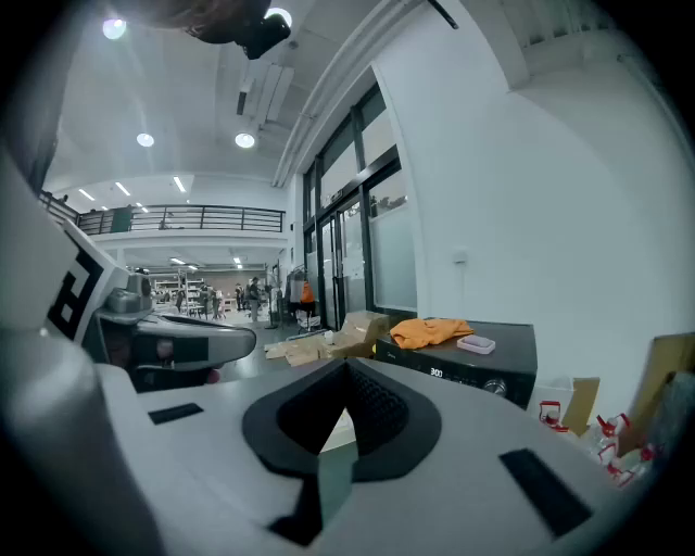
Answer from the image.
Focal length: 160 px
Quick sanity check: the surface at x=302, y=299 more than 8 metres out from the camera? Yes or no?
No
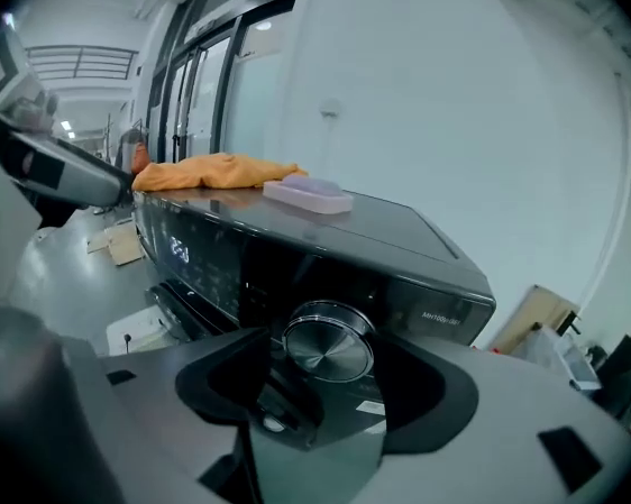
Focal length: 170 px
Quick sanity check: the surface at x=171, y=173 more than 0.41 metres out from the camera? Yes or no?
No
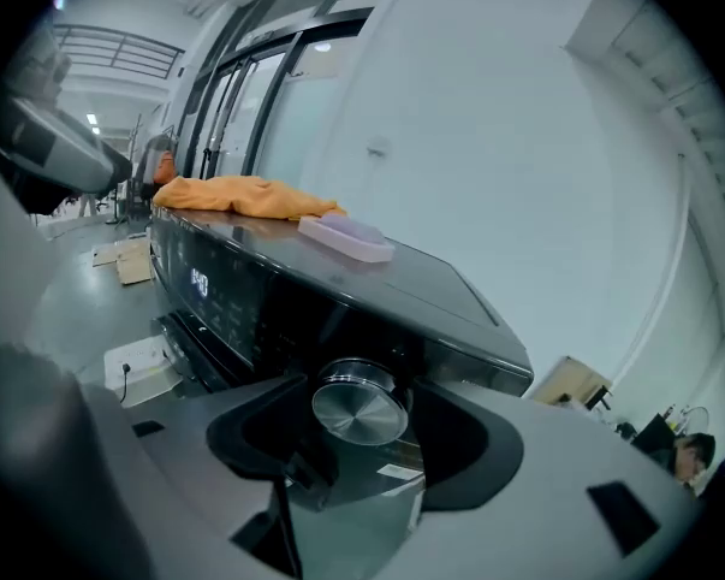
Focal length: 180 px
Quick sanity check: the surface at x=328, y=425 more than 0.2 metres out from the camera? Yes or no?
No
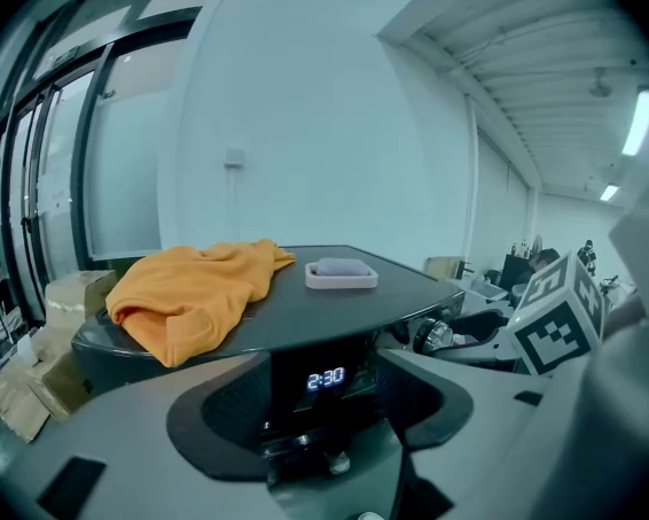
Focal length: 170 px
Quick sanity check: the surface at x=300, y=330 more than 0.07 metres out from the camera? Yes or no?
Yes
